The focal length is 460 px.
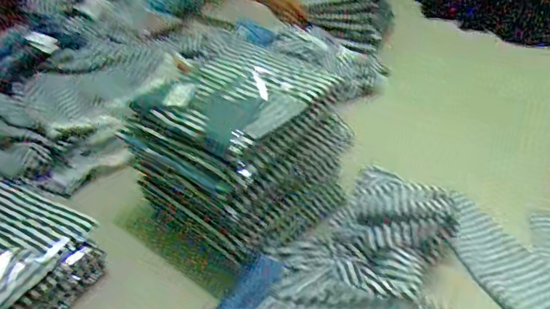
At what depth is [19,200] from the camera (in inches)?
34.04

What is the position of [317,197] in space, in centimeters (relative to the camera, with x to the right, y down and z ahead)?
(7.7, 7.9, 83.6)

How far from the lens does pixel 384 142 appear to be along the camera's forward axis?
1302mm

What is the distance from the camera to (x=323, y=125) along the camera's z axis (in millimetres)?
785

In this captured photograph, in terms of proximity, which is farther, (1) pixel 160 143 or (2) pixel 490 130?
(2) pixel 490 130

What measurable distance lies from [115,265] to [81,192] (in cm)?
26.1

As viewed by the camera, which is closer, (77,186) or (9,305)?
(9,305)

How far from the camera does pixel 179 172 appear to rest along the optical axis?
0.818 metres

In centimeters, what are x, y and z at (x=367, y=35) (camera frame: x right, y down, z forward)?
(30.4, -39.2, 150.5)

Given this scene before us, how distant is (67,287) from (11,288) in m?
0.091

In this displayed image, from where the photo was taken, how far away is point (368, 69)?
50.04 inches

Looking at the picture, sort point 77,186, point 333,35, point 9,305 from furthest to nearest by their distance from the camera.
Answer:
1. point 333,35
2. point 77,186
3. point 9,305

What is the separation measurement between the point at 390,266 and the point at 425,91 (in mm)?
707

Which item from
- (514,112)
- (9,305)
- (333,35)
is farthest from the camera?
(333,35)

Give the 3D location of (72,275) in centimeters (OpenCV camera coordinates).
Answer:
(-31.6, 19.0, 71.7)

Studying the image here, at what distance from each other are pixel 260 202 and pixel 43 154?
21.56 inches

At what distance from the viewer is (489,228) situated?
0.838 meters

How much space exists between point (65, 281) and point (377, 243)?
1.600 ft

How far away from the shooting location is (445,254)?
0.783 meters

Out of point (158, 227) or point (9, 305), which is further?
point (158, 227)

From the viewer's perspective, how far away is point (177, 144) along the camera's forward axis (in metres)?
0.779

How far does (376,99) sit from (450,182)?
310mm

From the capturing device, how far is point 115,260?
0.776 meters
